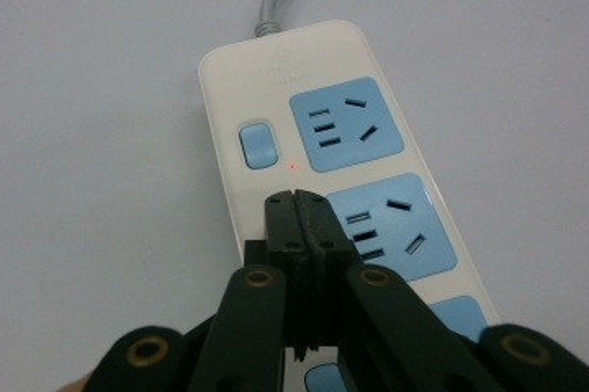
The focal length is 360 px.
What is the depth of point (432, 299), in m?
0.10
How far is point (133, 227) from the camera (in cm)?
15.1
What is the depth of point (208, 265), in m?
0.14
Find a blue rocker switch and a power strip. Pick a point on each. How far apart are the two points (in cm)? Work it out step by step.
Blue rocker switch: at (257, 146), depth ≈ 12.8 cm
Power strip: at (328, 155), depth ≈ 12.4 cm
Difference in the image plane ≈ 2.5 cm
Depth difference = 12.8 - 12.4 = 0.4 cm
Straight-line distance = √(difference in the image plane² + depth difference²) = √(2.5² + 0.4²) = 2.5 cm
